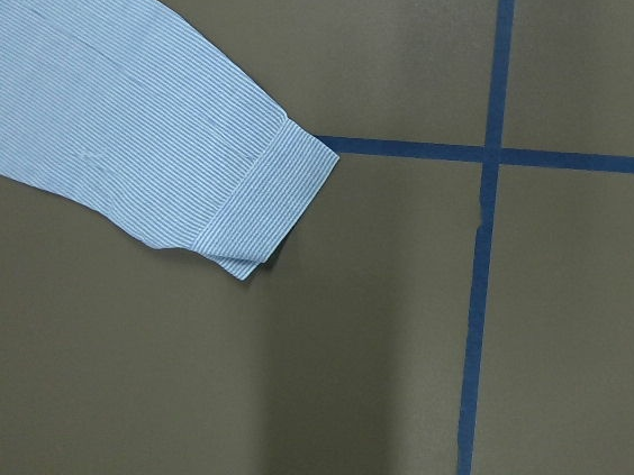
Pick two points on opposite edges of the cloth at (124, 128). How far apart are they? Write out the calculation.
Real size ≈ 14.2 cm
Edges: (79, 202), (188, 25)
Size in pixels = √((188 - 79)² + (202 - 25)²) = 208 px
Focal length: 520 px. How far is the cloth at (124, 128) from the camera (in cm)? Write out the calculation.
Distance = focal length · real size / size in pixels = 520 · 14.2 / 208 = 35.5 cm
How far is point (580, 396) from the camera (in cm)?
31.4
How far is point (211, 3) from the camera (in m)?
0.35
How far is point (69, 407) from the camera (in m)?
0.35
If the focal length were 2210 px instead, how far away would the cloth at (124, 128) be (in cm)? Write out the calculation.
Distance = focal length · real size / size in pixels = 2210 · 14.2 / 208 = 150.9 cm
